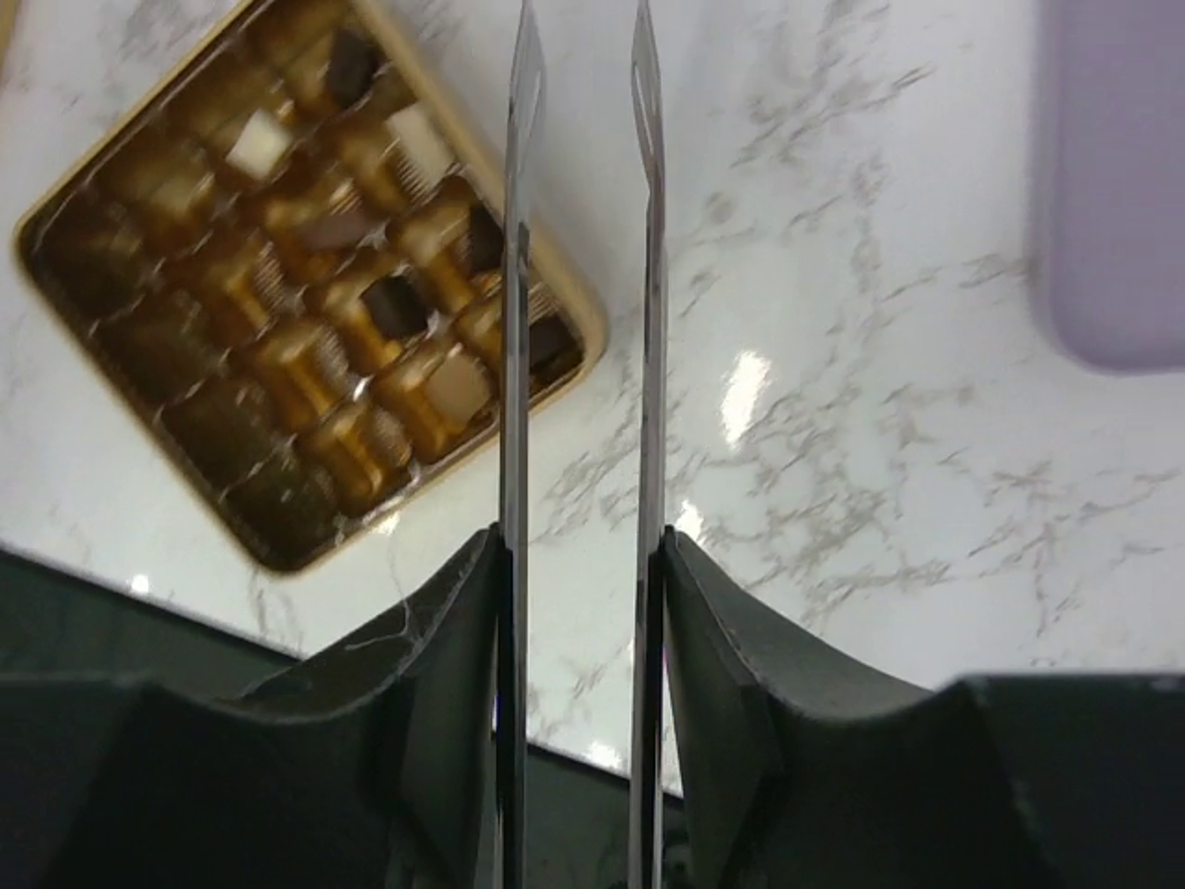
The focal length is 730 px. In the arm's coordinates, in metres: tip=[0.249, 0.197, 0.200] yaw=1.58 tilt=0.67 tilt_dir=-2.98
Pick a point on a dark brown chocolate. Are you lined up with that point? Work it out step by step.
Dark brown chocolate: pixel (397, 310)
Going straight down, the gripper lands at: (633, 408)
Offset right in the image: about -0.096 m
Offset up in the image: about 0.046 m
Image right, in the arm's axes = (cos(yaw), sin(yaw)) = (cos(1.58), sin(1.58)) = (-0.009, 1.000)
Image up, in the arm's axes = (-sin(yaw), cos(yaw)) = (-1.000, -0.009)
Move = offset right * image right + offset up * image up = -0.096 * (-0.009, 1.000) + 0.046 * (-1.000, -0.009) = (-0.045, -0.096) m
Target = tip + move = (0.249, 0.197) + (-0.045, -0.096) = (0.204, 0.101) m
Distance to move = sqrt((-0.045)^2 + (-0.096)^2) = 0.106 m
Lined up (within 0.02 m)? 0.106 >= 0.02, so no
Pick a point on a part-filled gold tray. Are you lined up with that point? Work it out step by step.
Part-filled gold tray: pixel (273, 254)
Going straight down, the gripper lands at: (633, 408)
Offset right in the image: about -0.148 m
Offset up in the image: about 0.068 m
Image right, in the arm's axes = (cos(yaw), sin(yaw)) = (cos(1.58), sin(1.58)) = (-0.009, 1.000)
Image up, in the arm's axes = (-sin(yaw), cos(yaw)) = (-1.000, -0.009)
Move = offset right * image right + offset up * image up = -0.148 * (-0.009, 1.000) + 0.068 * (-1.000, -0.009) = (-0.067, -0.149) m
Target = tip + move = (0.249, 0.197) + (-0.067, -0.149) = (0.182, 0.048) m
Distance to move = sqrt((-0.067)^2 + (-0.149)^2) = 0.163 m
Lined up (within 0.02 m)? 0.163 >= 0.02, so no
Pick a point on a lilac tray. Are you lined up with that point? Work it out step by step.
Lilac tray: pixel (1113, 63)
Going straight down, the gripper lands at: (633, 408)
Offset right in the image: about 0.184 m
Offset up in the image: about 0.136 m
Image right, in the arm's axes = (cos(yaw), sin(yaw)) = (cos(1.58), sin(1.58)) = (-0.009, 1.000)
Image up, in the arm's axes = (-sin(yaw), cos(yaw)) = (-1.000, -0.009)
Move = offset right * image right + offset up * image up = 0.184 * (-0.009, 1.000) + 0.136 * (-1.000, -0.009) = (-0.138, 0.183) m
Target = tip + move = (0.249, 0.197) + (-0.138, 0.183) = (0.111, 0.380) m
Distance to move = sqrt((-0.138)^2 + 0.183^2) = 0.229 m
Lined up (within 0.02 m)? 0.229 >= 0.02, so no
